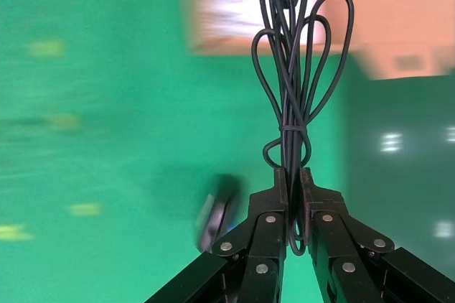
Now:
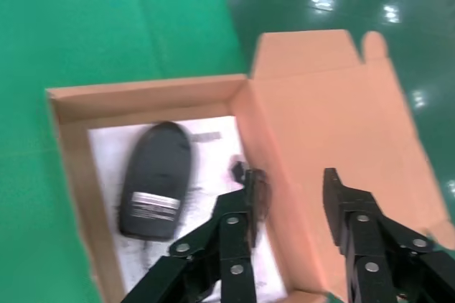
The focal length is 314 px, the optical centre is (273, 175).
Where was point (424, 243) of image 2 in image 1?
on the gripper
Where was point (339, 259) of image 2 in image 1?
[374, 38]
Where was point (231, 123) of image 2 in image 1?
out of view
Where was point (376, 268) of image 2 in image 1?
on the gripper
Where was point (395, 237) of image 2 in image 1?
on the gripper
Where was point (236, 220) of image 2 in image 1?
on the gripper
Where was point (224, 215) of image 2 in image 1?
on the gripper
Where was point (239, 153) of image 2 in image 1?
out of view
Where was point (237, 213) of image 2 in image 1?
on the gripper
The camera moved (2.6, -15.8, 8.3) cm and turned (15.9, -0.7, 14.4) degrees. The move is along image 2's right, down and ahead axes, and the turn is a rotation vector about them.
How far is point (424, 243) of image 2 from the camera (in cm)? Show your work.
Match in image 1: it moves with the camera, so can't triangulate
Estimated depth ≈ 10.6 cm
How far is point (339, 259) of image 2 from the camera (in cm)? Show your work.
Match in image 1: (374, 38)
Lens distortion: small
Corrected for the turn = (374, 38) rotated by (-15.9, 0.7, -14.4) degrees = (346, 113)
Shift in y = 113 - 259 = -146 px
Pixels from centre = 113 - 175 = -62 px
Depth = (focal length * move down - pixels from centre * move ahead) / shift = (314 * (-15.8) - (-62) * 8.3) / (-146) = (-4961.2 - (-514.6)) / (-146) = -4446.6 / (-146) = 30.5 cm
